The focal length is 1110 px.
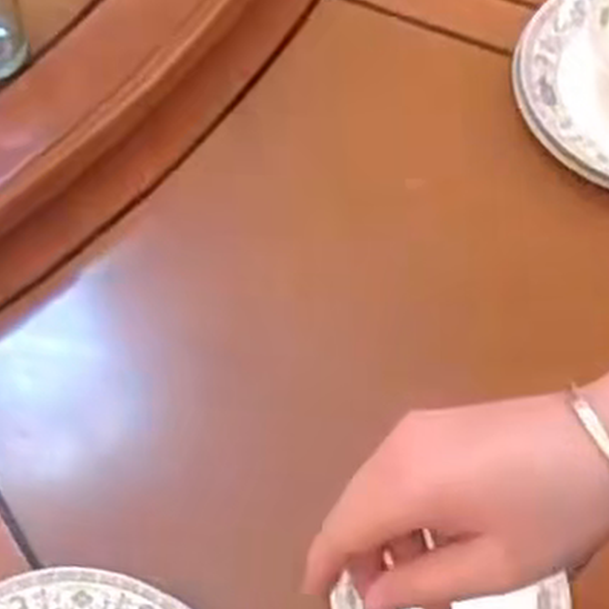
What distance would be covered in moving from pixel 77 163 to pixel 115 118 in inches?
1.32

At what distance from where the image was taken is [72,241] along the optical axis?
656 millimetres

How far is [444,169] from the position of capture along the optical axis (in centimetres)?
72.0

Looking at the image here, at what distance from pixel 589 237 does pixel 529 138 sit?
2.78 inches

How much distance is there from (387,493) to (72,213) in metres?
0.303

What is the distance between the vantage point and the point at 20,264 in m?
0.637

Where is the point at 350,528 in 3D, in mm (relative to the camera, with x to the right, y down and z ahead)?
(17, 87, 431)

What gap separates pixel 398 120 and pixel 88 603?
36.6cm

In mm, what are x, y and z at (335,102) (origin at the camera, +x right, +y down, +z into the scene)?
(18, -128, 732)

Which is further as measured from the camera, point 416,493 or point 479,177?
point 479,177

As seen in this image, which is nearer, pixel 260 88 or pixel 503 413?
pixel 503 413

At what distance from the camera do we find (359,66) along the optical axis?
2.413 feet

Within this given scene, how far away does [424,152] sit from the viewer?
28.62 inches

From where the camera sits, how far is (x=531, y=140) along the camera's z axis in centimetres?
71.6

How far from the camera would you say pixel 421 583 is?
1.406 feet

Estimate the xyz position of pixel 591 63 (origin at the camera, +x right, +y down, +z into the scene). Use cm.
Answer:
(17.0, -14.4, 71.5)

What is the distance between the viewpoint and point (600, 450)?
1.350 ft

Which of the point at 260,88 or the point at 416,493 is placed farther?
the point at 260,88

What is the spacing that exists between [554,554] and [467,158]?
1.171ft

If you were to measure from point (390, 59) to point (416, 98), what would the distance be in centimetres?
3.2

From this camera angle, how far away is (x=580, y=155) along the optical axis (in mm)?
689
